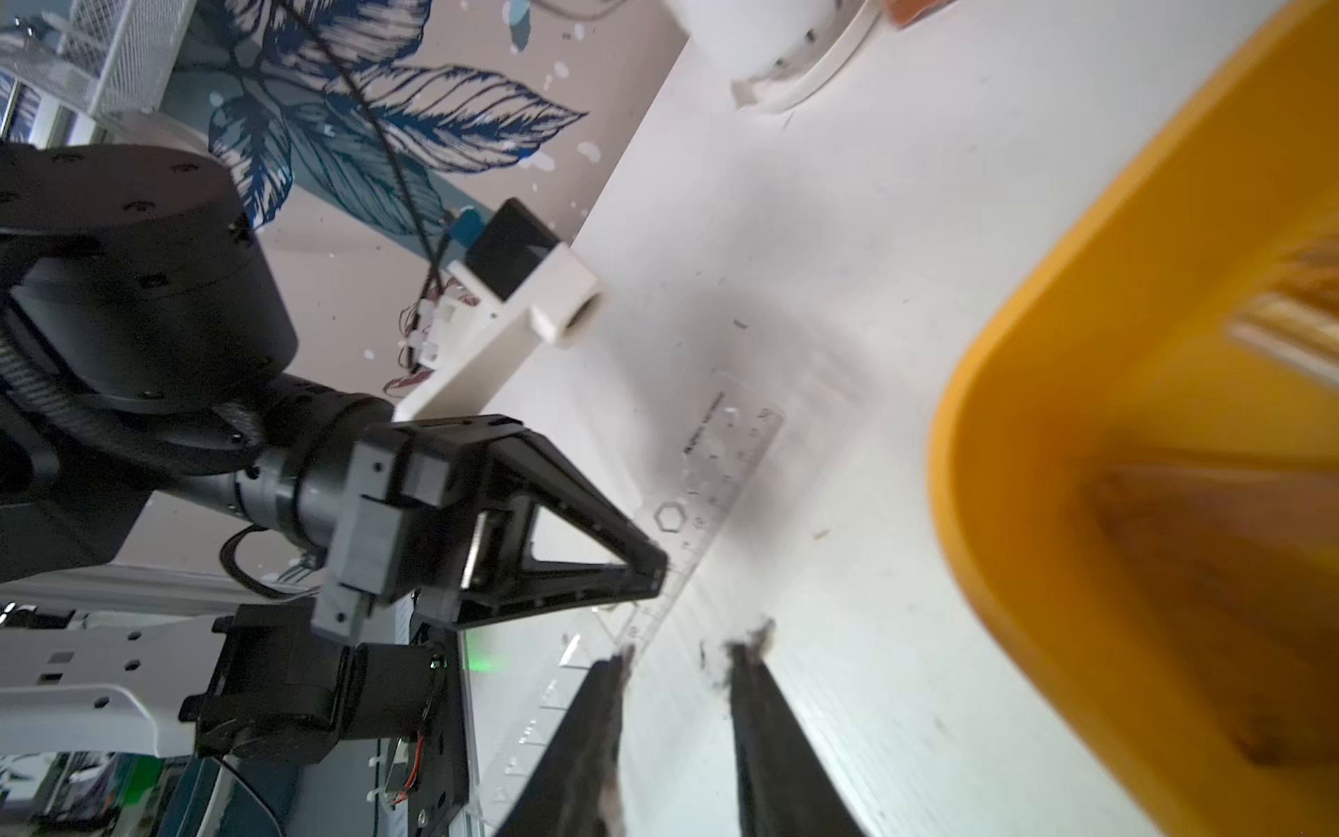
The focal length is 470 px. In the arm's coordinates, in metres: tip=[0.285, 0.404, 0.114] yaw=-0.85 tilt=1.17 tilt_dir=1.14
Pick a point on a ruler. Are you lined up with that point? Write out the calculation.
Ruler: pixel (713, 479)
Going straight down, the gripper lands at: (886, 699)
Error right in the picture ≈ -0.071 m
Error up in the picture ≈ 0.097 m
Picture right, in the arm's axes = (cos(yaw), sin(yaw)) = (cos(-0.85), sin(-0.85)) = (0.660, -0.751)
Picture up, in the arm's axes = (-sin(yaw), cos(yaw)) = (0.751, 0.660)
Move = error right · picture right + error up · picture up = -0.071 · (0.660, -0.751) + 0.097 · (0.751, 0.660) = (0.026, 0.117) m
Target = tip + move = (0.285, 0.404) + (0.026, 0.117) = (0.311, 0.521) m
Distance to move = √(0.026² + 0.117²) = 0.120 m
Lined up (within 0.02 m)? 0.120 ≥ 0.02, so no
